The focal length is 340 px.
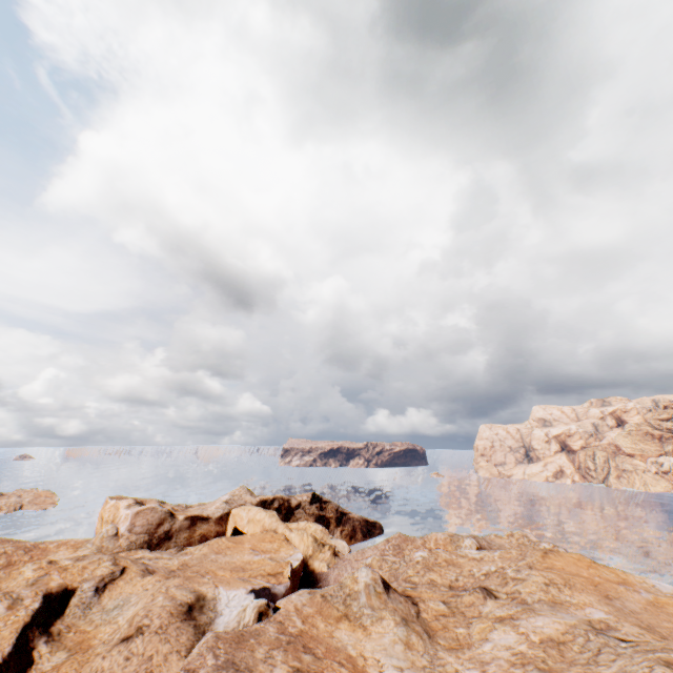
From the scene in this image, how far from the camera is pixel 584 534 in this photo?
77.5 meters

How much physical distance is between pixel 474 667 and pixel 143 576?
2561 centimetres

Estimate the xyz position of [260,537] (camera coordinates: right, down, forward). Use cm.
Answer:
(-966, 2551, 4262)

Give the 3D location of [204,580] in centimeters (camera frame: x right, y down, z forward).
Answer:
(-958, 1776, 2444)

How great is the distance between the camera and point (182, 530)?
162ft

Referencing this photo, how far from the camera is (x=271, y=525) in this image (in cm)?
4838

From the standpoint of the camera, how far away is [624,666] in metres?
15.6

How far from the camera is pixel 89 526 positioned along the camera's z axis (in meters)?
75.6

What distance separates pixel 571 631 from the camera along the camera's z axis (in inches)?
759

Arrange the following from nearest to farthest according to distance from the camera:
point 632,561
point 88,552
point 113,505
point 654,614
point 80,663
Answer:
point 80,663 → point 654,614 → point 88,552 → point 113,505 → point 632,561

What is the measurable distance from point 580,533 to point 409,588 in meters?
76.3

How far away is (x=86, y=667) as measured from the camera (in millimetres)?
18797

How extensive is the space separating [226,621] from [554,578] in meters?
23.4

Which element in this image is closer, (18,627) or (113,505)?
(18,627)

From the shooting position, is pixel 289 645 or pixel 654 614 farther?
pixel 654 614

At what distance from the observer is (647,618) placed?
2148 cm

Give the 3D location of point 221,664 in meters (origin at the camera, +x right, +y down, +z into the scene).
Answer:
(-5.25, 14.94, 15.35)

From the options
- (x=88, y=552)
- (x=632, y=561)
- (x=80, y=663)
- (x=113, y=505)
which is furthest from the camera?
(x=632, y=561)

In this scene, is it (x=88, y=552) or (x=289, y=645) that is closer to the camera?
(x=289, y=645)

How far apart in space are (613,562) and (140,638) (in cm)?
7826

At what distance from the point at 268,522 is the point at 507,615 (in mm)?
35348

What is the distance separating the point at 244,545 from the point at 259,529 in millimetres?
9302

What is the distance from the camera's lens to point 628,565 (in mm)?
59719
